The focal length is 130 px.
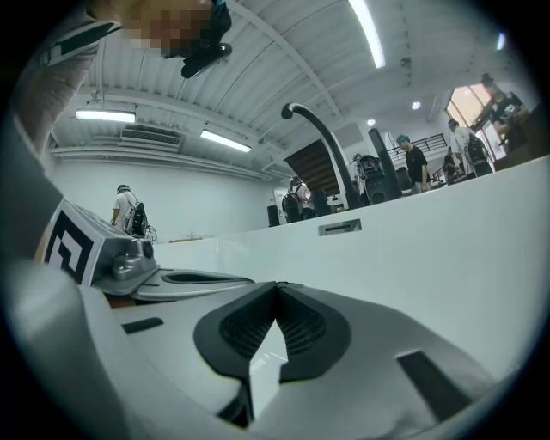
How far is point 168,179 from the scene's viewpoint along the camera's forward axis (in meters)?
2.541

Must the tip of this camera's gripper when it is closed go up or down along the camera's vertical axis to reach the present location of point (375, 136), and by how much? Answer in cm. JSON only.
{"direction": "up", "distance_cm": 25.7}

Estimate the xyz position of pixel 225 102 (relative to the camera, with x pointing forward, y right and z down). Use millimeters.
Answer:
(1766, -874, -2037)

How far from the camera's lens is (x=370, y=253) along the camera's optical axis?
242 mm

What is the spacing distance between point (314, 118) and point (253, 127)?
113.36 inches

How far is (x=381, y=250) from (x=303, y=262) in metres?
0.208

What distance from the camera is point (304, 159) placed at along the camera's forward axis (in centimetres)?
374.4

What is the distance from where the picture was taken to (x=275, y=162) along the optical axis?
12.365ft

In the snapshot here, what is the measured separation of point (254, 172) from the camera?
3994 mm

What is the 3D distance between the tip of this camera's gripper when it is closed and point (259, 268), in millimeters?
419

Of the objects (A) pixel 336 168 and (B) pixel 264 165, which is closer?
(A) pixel 336 168

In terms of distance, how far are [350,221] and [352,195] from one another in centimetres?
7.5

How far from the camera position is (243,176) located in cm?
410.7

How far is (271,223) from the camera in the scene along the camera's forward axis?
0.490 m

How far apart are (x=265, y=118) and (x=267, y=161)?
5.314 ft

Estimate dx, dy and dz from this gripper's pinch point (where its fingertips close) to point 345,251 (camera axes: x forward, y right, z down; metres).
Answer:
(0.177, 0.175, 0.029)

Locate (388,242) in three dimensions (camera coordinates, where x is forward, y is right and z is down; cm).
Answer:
(21.9, 23.8, 5.3)

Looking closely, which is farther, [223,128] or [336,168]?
[336,168]

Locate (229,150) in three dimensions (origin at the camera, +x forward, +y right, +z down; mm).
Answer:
(3171, -1240, -1803)

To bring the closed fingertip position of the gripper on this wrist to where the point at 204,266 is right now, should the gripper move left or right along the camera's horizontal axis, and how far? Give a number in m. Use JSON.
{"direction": "left", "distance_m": 0.386}

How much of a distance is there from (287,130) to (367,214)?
3.290 metres

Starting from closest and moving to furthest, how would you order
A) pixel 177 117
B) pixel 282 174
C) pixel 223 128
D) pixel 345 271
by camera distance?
pixel 345 271
pixel 177 117
pixel 223 128
pixel 282 174

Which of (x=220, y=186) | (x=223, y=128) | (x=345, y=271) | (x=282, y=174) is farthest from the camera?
(x=282, y=174)

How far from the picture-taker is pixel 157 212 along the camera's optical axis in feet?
7.549

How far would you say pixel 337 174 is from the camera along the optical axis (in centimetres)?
274.2

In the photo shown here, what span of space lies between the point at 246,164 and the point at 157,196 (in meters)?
2.703

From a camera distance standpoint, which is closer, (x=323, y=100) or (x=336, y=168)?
(x=323, y=100)
